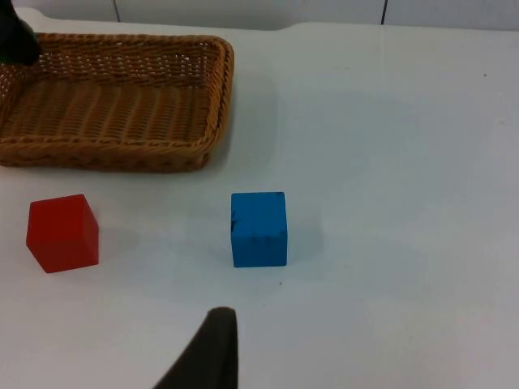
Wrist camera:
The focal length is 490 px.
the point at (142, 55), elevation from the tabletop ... 5 centimetres.
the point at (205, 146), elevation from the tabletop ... 6 centimetres.
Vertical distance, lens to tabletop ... 39 centimetres.
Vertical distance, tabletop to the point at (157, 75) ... 3 centimetres.
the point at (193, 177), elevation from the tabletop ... 0 centimetres.
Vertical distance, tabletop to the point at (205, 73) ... 3 centimetres.
